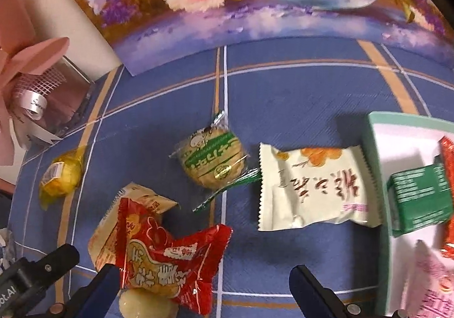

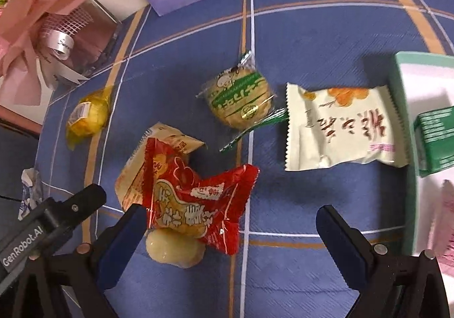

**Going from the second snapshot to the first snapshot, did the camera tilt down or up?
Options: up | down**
up

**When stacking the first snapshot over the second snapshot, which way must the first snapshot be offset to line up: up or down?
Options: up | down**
up

